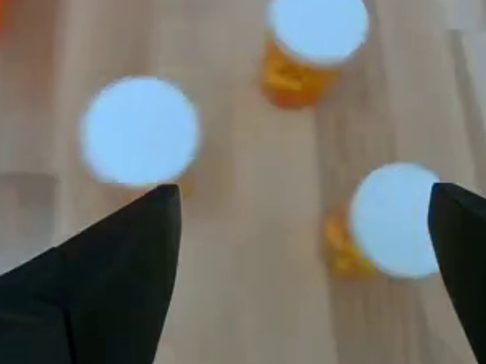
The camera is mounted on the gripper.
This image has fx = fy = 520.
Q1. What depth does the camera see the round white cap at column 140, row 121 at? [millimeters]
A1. 202 millimeters

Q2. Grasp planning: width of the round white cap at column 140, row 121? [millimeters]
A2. 45 millimeters

